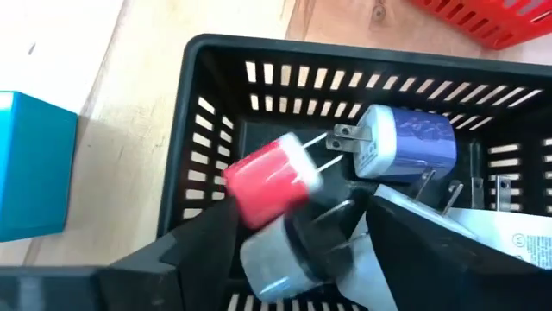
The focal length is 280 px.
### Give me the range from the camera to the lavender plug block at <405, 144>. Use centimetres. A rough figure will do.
12

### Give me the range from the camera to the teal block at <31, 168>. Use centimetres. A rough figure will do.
12

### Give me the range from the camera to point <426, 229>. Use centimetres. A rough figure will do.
8

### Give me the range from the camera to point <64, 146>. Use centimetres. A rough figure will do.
14

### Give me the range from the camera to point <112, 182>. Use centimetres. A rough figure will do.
14

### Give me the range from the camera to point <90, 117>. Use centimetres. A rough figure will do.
15

